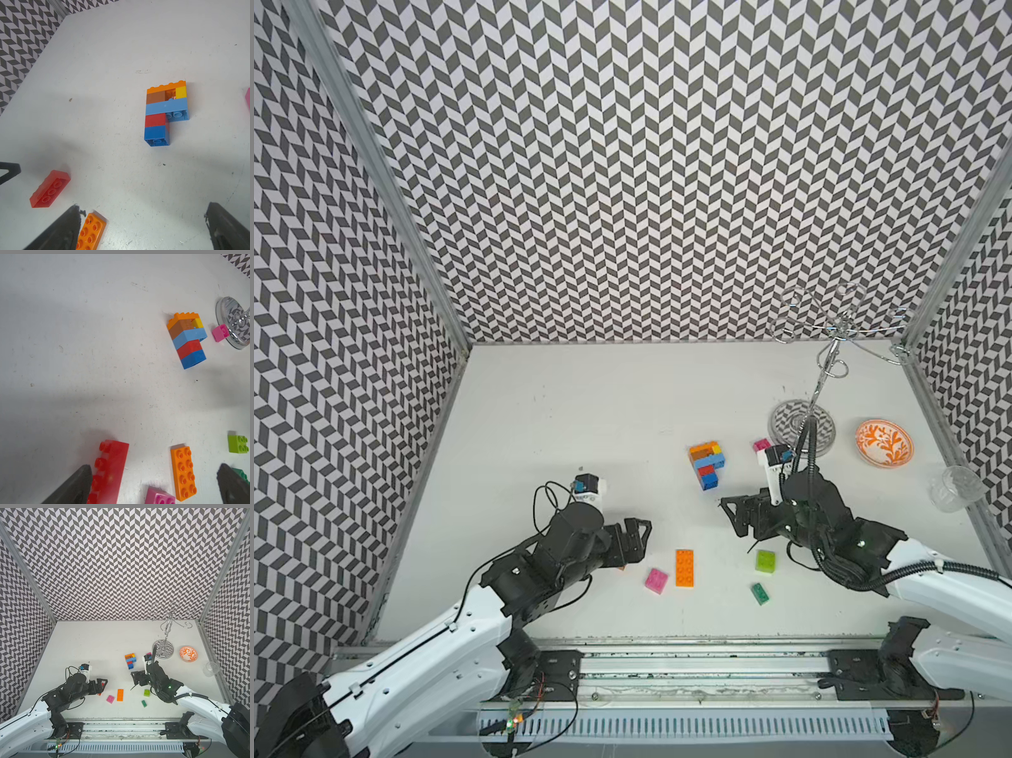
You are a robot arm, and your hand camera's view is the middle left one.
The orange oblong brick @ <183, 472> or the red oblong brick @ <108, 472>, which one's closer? The red oblong brick is closest.
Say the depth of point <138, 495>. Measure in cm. It's roughly 16.4 centimeters from the lens.
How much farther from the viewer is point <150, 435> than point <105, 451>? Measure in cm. My estimate is 4.8 centimeters.
